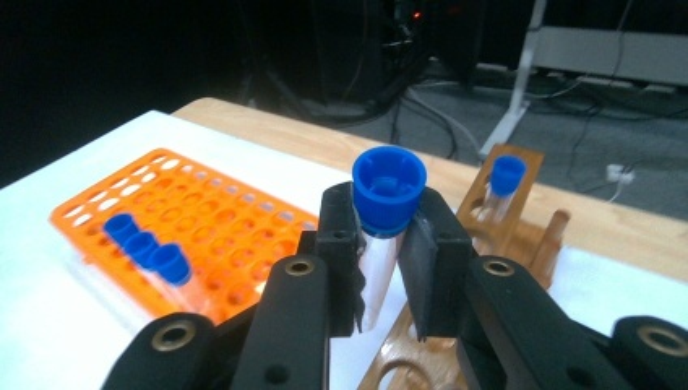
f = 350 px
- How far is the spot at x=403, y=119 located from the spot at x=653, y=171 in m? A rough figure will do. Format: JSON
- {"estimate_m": 1.0}
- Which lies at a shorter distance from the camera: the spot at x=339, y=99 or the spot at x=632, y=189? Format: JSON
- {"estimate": "spot at x=632, y=189"}
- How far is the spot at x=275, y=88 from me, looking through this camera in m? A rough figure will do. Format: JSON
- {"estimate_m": 1.6}
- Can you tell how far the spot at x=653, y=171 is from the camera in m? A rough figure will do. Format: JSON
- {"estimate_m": 1.3}
